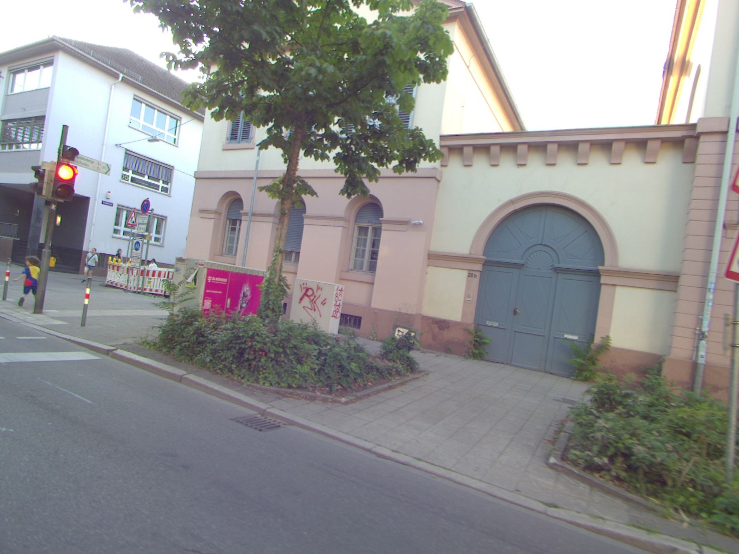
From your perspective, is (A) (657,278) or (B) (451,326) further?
(B) (451,326)

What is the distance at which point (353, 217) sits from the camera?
13541 mm

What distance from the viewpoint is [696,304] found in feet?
30.7

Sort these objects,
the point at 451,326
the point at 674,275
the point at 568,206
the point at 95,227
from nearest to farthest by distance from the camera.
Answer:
the point at 674,275
the point at 568,206
the point at 451,326
the point at 95,227

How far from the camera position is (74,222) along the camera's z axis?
2429 cm

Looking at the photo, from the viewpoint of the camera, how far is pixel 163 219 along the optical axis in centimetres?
2784

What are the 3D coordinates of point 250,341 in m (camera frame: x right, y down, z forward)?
(-1.71, 0.88, 6.38)

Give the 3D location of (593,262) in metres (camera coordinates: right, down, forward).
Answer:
(5.13, -0.30, 10.81)

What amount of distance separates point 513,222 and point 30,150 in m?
24.3

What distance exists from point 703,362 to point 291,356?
7887mm

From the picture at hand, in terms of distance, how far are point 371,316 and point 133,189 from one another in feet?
65.5

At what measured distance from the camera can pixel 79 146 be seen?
23033 mm

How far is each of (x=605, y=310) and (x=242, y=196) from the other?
443 inches

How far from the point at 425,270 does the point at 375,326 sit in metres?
1.97

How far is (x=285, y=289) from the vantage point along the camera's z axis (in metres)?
7.48

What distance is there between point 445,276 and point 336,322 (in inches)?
139

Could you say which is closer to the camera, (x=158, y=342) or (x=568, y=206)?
(x=158, y=342)

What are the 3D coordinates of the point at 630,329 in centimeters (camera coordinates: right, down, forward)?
(562, 111, 1016)

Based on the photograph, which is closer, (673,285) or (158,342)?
(158,342)

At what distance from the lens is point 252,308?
943 cm

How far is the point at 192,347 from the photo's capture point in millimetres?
6841

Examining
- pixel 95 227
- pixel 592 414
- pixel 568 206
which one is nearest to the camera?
pixel 592 414

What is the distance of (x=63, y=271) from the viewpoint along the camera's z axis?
2288 centimetres
